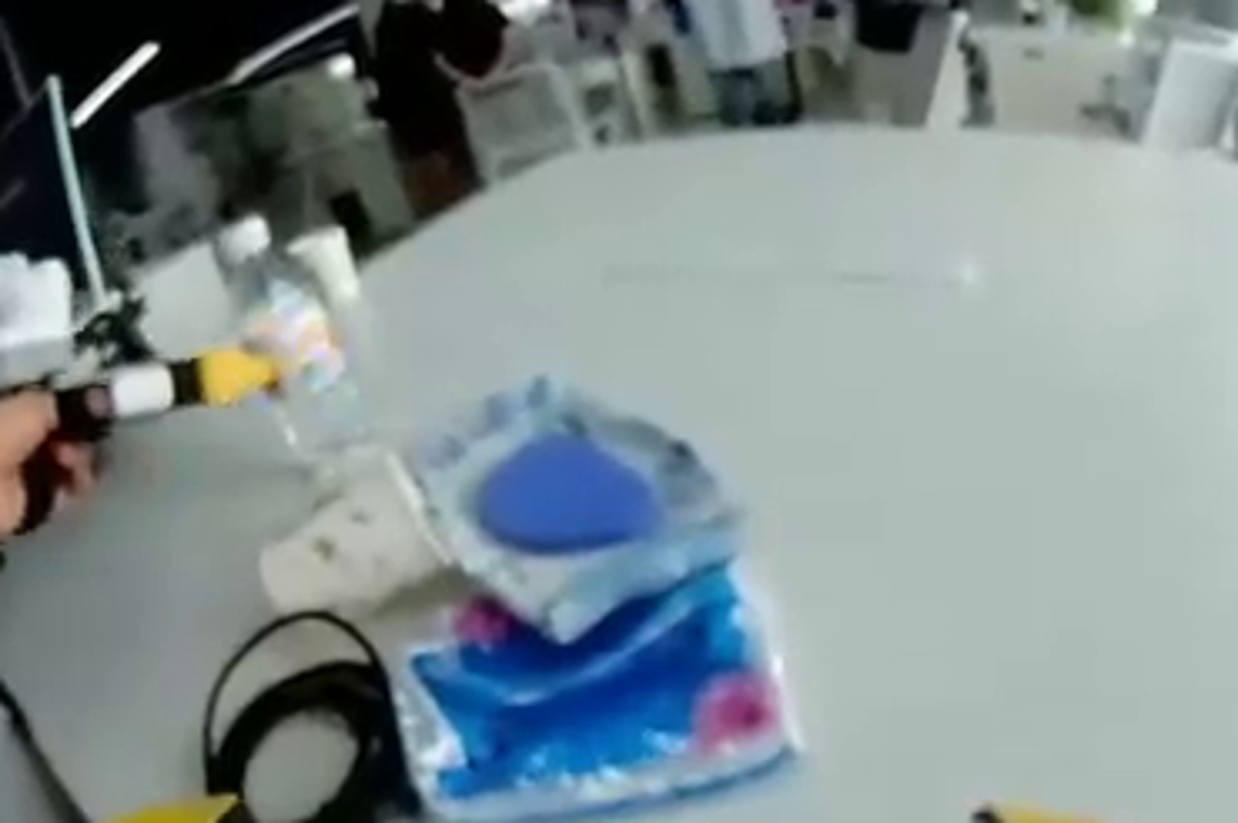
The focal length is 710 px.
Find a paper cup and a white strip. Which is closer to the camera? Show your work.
Paper cup: pixel (359, 550), depth ≈ 30.4 cm
White strip: pixel (145, 55), depth ≈ 348.9 cm
Depths: 30.4 < 348.9
Closer: paper cup
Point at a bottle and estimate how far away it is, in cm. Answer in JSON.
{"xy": [286, 326], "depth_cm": 39.7}
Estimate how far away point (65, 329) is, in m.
0.290
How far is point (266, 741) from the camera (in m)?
0.287
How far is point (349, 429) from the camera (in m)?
0.462
